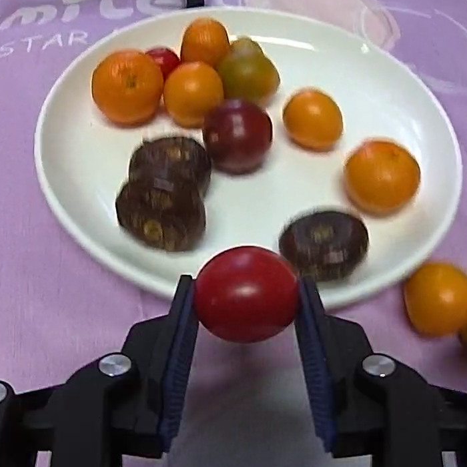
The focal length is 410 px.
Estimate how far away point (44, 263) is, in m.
0.194
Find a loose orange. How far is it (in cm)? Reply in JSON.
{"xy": [440, 298], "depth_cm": 17.2}
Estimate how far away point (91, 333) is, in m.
0.176
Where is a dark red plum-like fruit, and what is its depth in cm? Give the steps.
Position in the image: (237, 135)
Opposite edges: (238, 99), (238, 175)
Size in pixels = 175 − 99 = 76 px
True size ≈ 4.1 cm
Distance from the camera = focal length × true size / size in pixels = 410 × 4.1 / 76 = 22.1 cm
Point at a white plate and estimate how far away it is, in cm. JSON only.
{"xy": [71, 209], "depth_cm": 18.3}
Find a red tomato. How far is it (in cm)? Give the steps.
Position in the image: (247, 295)
Opposite edges: (195, 294), (297, 294)
Size in pixels = 297 − 195 = 102 px
True size ≈ 2.8 cm
Distance from the camera = focal length × true size / size in pixels = 410 × 2.8 / 102 = 11.3 cm
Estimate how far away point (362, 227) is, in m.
0.188
